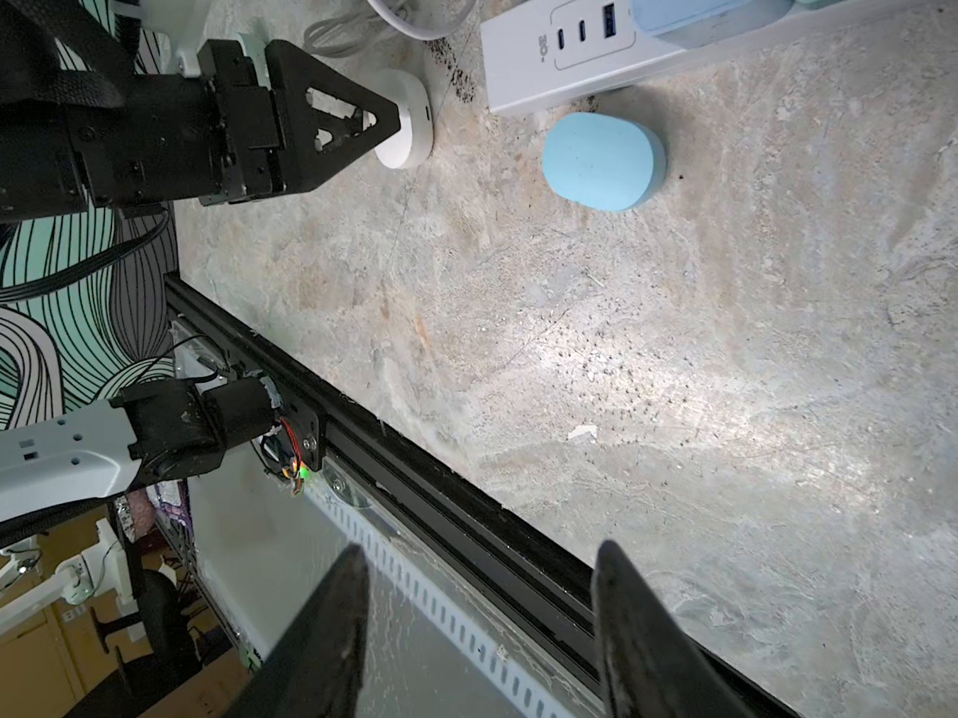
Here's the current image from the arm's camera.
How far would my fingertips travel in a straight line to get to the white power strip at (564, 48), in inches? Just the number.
8.3
